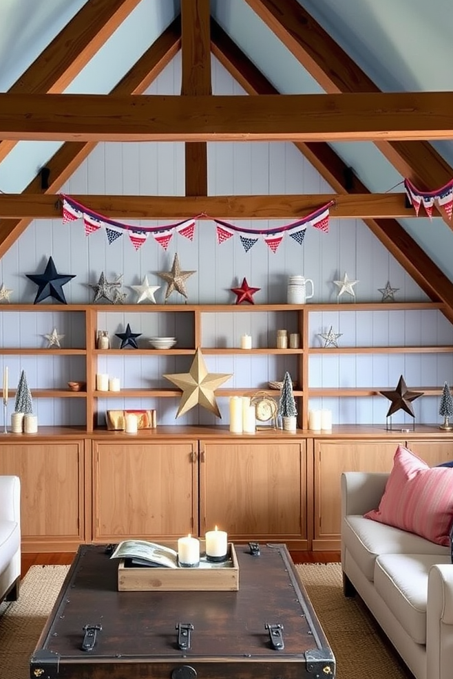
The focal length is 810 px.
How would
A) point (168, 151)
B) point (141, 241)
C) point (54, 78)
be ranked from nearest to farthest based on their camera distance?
point (54, 78), point (141, 241), point (168, 151)

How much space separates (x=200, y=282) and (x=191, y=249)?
24cm

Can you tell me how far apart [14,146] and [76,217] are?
1.65 feet

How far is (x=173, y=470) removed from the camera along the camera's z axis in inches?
204

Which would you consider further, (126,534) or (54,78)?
(126,534)

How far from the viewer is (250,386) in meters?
5.81

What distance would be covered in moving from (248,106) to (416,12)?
2.80ft

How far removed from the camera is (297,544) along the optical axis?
17.3ft

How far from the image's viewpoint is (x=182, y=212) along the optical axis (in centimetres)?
471

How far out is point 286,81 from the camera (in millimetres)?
5417

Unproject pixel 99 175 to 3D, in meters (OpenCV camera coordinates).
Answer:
(-0.90, -1.16, 5.79)

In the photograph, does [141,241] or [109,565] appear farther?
[141,241]

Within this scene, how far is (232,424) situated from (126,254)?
1435 millimetres

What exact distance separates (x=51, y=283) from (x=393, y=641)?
3388 millimetres

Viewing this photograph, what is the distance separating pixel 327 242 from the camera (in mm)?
5849

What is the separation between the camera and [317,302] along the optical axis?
231 inches

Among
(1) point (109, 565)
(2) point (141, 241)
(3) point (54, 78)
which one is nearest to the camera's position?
(1) point (109, 565)

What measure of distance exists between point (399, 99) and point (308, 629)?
1945 millimetres

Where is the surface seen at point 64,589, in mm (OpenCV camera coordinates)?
(-625, 967, 3074)

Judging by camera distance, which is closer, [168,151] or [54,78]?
[54,78]

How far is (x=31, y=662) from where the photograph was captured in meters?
2.46

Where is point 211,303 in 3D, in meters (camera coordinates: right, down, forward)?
(-0.11, -0.26, 5.80)

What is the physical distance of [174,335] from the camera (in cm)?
578
